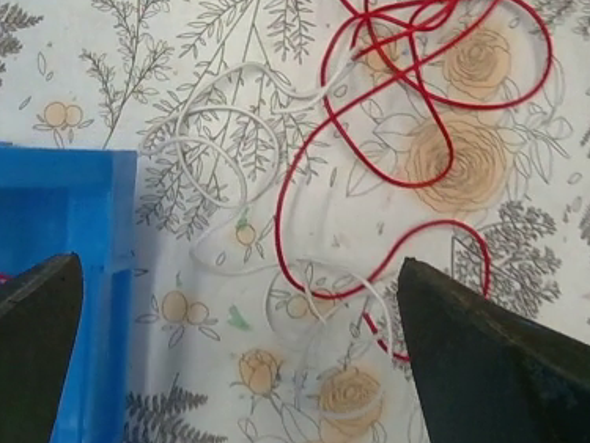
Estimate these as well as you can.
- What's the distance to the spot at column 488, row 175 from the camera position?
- 251mm
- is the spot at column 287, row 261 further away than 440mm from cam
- no
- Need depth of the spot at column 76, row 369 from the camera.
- 203mm
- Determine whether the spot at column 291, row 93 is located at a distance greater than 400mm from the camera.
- no
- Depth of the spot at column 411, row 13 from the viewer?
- 244mm
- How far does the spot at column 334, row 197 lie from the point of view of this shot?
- 252mm
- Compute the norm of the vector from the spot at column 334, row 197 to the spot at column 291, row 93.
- 45mm
